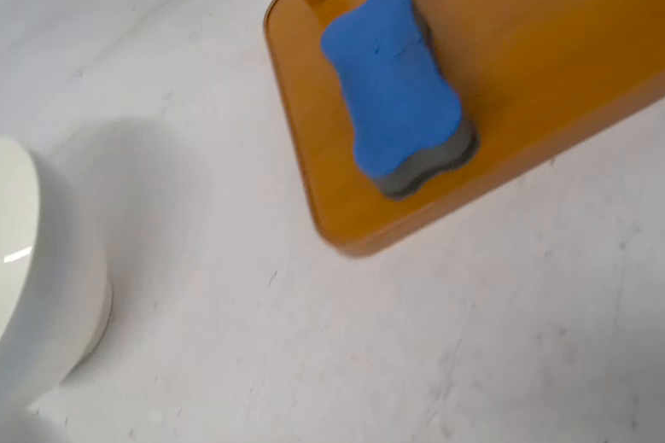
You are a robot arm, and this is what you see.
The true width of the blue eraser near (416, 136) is 3 cm.
